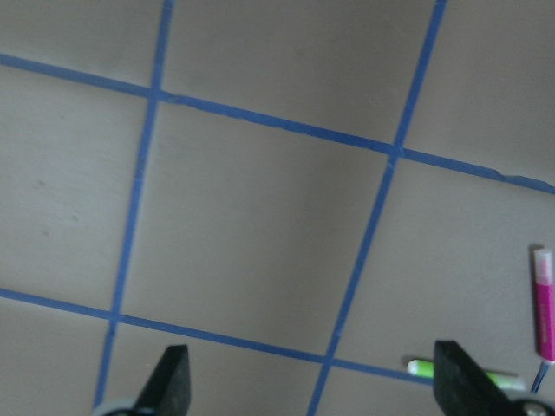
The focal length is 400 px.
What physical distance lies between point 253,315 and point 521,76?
35.5 centimetres

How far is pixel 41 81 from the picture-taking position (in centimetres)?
37.7

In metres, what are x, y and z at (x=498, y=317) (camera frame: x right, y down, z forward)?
(0.238, 0.119, 0.438)

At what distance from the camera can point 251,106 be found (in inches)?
15.12

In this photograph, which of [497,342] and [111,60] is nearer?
[111,60]

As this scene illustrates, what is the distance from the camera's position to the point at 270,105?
1.260ft

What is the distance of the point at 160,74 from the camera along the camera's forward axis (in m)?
0.377

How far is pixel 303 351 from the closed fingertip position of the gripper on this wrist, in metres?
0.304

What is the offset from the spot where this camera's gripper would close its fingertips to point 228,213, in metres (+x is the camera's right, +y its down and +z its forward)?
(-0.063, -0.052, 0.249)

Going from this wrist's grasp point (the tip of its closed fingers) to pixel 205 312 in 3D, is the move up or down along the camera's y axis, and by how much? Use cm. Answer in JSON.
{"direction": "down", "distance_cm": 5.5}

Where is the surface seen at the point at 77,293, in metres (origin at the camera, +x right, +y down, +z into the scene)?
(-0.215, 0.091, 0.429)

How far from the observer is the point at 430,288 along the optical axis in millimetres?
429

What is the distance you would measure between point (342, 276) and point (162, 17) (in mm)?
306

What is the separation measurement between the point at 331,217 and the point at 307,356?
161 mm

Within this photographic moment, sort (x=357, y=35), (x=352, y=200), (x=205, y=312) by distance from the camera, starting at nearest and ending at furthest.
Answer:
1. (x=357, y=35)
2. (x=352, y=200)
3. (x=205, y=312)

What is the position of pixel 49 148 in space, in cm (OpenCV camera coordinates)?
(-22.4, -5.8, 39.2)

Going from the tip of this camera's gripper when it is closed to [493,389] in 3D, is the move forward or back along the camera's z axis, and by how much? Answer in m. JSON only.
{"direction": "back", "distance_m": 0.049}

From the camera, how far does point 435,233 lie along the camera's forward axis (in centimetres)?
41.5

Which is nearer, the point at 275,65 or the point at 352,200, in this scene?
the point at 275,65

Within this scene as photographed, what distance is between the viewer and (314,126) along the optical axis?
15.29 inches

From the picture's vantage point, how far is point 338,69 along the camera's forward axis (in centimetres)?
37.7

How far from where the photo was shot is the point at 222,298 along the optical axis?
0.431 metres

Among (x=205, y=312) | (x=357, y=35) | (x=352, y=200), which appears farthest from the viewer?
(x=205, y=312)

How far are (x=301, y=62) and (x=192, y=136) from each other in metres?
0.125

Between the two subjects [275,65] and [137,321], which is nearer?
[275,65]

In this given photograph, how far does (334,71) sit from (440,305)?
26.9 cm

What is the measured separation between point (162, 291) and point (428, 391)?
0.320 m
